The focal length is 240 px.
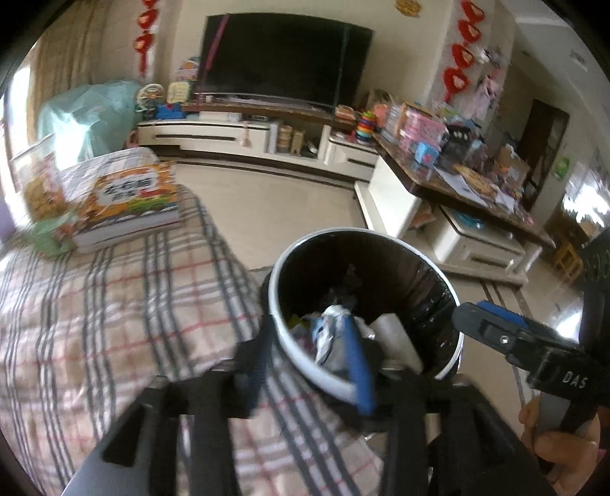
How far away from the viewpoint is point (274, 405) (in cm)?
14.8

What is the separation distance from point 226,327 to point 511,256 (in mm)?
1435

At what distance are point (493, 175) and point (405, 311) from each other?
1.450 m

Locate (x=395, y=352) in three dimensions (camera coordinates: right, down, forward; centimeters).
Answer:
(9.1, 9.6, 22.2)

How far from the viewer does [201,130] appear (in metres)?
1.348

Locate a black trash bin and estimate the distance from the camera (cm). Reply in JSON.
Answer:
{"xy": [343, 232], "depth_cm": 27.6}

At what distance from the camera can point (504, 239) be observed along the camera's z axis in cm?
95.2

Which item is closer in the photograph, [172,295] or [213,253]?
[172,295]

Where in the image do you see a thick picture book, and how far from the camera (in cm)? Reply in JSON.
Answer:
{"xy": [130, 202], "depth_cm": 24.4}

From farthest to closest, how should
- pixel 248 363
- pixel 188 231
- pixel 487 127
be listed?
pixel 487 127 > pixel 188 231 > pixel 248 363

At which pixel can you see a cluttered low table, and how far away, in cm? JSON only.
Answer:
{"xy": [439, 183], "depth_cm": 76.1}

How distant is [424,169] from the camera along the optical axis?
82.9 cm

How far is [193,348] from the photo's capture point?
0.164 metres

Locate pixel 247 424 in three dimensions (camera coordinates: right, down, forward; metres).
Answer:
(-0.044, 0.116, 0.134)

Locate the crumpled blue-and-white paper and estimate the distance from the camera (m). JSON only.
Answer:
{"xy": [328, 336], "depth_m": 0.163}

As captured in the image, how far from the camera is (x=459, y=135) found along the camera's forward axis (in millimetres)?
963

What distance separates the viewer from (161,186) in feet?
0.937

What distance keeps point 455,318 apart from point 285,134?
5.312 ft

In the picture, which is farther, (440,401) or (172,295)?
(172,295)

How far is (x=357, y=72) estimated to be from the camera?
116.3cm

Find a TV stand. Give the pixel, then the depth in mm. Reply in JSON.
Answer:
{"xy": [229, 137], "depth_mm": 1398}

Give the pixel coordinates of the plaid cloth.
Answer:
[95, 305]

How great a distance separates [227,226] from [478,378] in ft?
4.424
